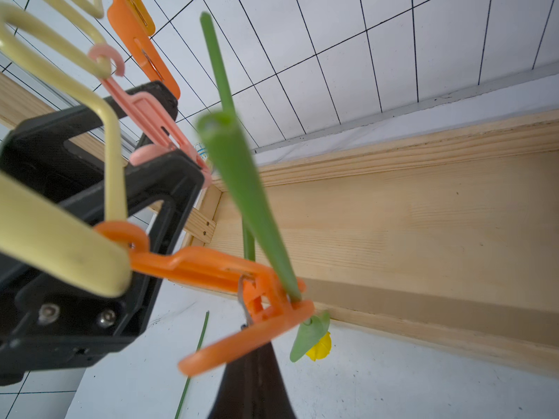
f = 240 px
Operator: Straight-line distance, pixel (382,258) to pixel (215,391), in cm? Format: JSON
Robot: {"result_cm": 30.9}
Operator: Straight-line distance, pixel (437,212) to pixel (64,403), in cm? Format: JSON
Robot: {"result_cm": 86.2}
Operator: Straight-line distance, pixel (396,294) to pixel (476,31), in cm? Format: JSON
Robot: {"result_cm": 34.9}
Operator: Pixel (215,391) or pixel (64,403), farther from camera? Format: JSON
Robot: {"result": "pixel (64,403)"}
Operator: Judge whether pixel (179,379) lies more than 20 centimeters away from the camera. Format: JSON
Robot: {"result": true}
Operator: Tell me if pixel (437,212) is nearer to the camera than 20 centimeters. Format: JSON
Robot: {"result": false}
